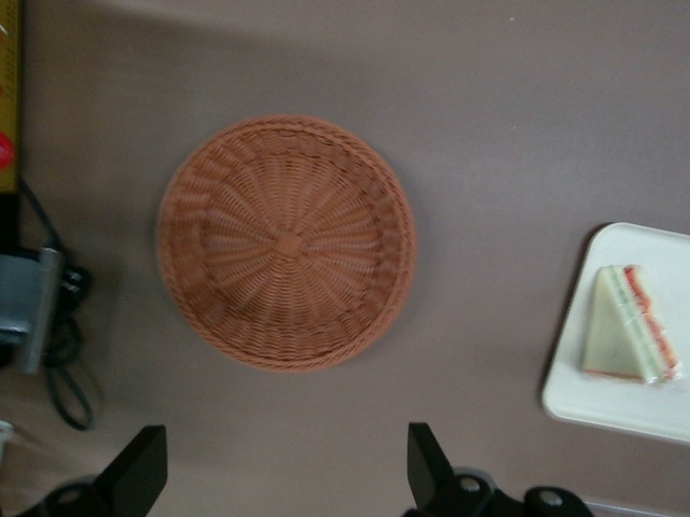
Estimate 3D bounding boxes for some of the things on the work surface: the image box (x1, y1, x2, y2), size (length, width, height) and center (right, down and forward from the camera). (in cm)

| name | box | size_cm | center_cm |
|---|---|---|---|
| round wicker basket | [157, 116, 416, 372] | [28.3, 28.1, 5.7] | [-6.6, -1.2, 49.5] |

